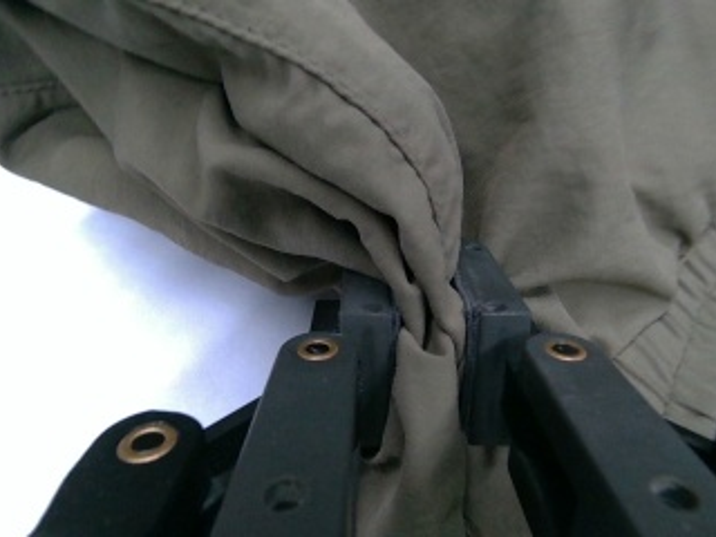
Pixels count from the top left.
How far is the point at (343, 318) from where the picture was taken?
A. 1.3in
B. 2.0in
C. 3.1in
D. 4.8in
C. 3.1in
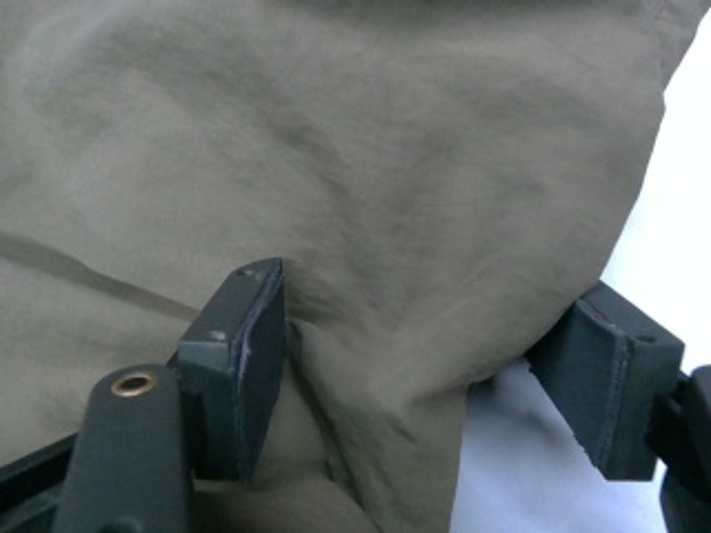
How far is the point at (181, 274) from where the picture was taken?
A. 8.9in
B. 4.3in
B. 4.3in
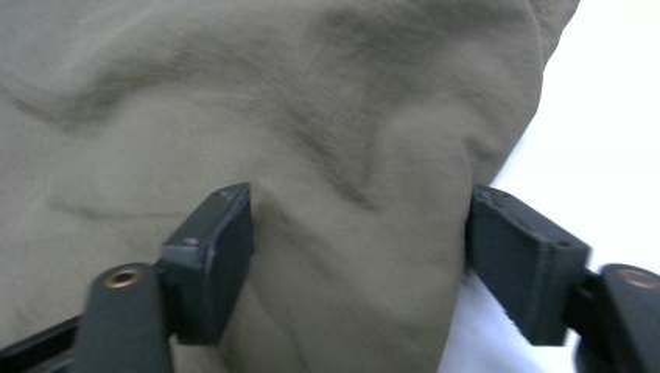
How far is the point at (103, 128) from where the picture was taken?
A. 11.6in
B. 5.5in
B. 5.5in
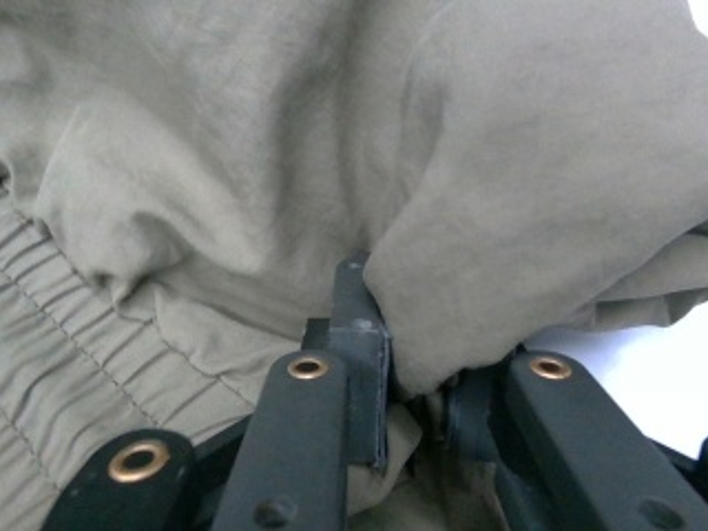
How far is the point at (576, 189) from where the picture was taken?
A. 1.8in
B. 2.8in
B. 2.8in
